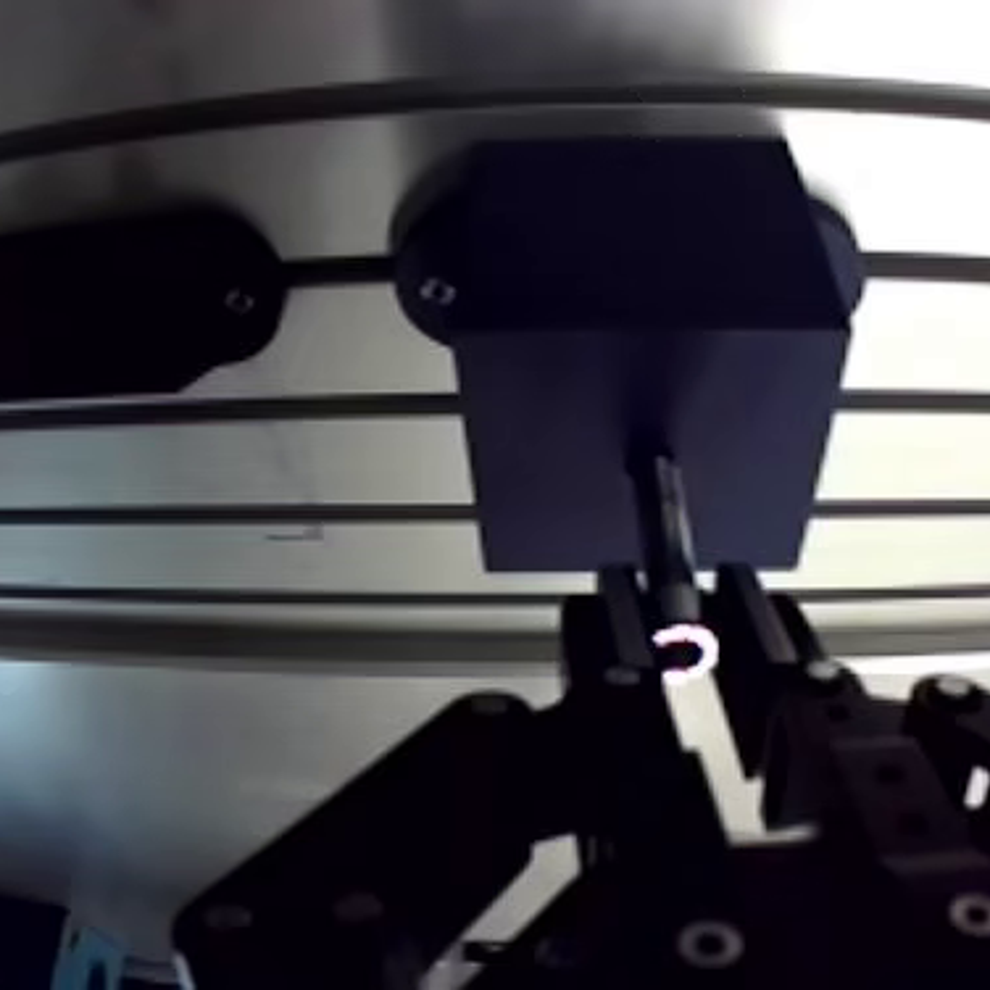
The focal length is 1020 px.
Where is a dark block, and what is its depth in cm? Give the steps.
Pixel: (630, 269)
Edges: (456, 355), (843, 355)
Apparent size = 843 − 456 = 387 px
Physical size ≈ 7.3 cm
Distance = focal length × physical size / apparent size = 1020 × 7.3 / 387 = 19.2 cm
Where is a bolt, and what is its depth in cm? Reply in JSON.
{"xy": [972, 912], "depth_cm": 8.0}
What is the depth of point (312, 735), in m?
0.443
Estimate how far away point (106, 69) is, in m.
0.212
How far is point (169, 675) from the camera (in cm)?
40.6
